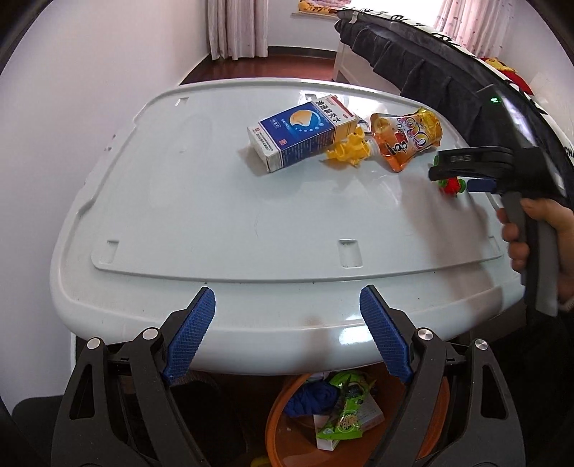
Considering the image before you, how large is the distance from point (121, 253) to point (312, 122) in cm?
23.6

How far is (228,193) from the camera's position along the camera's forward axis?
20.8 cm

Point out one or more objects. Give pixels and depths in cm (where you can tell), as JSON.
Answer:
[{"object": "car", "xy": [454, 185], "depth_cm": 22.6}, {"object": "orange bin", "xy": [280, 413], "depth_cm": 17.6}, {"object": "white plastic lid", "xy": [215, 215], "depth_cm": 19.4}, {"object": "pale wall", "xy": [90, 89]}, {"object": "blue carton", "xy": [301, 133], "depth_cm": 21.2}, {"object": "orange drink pouch", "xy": [405, 138], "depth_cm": 24.4}]

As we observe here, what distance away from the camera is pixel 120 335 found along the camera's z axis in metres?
0.124

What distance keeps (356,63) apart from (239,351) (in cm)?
126.4

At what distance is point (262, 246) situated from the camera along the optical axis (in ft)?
0.593

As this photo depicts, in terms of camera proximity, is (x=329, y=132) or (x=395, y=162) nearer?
(x=329, y=132)

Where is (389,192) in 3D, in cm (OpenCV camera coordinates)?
(11.4, -4.7, 22.6)

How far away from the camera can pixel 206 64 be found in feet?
4.063

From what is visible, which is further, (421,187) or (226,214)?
(421,187)

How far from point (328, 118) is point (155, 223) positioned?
0.210 metres

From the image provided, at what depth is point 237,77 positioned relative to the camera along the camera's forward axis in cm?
116.5

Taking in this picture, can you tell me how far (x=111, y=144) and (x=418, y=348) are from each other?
0.409 meters

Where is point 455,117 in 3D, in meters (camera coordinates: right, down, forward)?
(0.375, -0.261, 0.337)

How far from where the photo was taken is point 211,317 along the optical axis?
0.108m

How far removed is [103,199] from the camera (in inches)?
7.62

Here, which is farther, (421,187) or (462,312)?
(421,187)

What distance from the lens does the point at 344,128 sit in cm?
22.0
